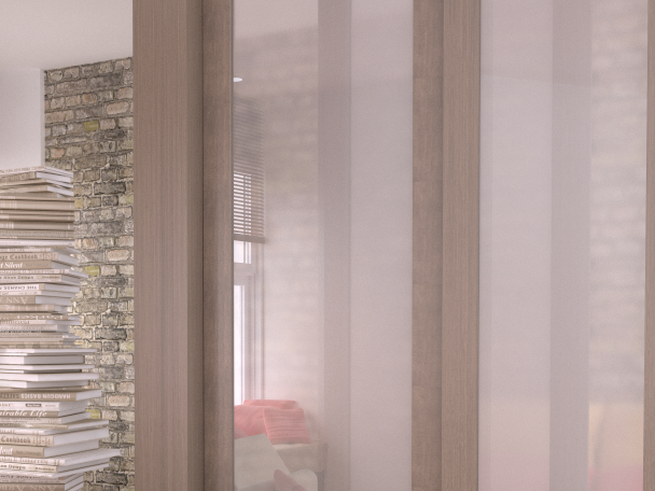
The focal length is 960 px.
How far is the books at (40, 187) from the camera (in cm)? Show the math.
Opposite edges: (0, 187), (72, 187)
Physical size ≈ 32.0 cm
Apparent size = 72 − 0 = 72 px
Distance = focal length × physical size / apparent size = 960 × 32.0 / 72 = 426.7 cm
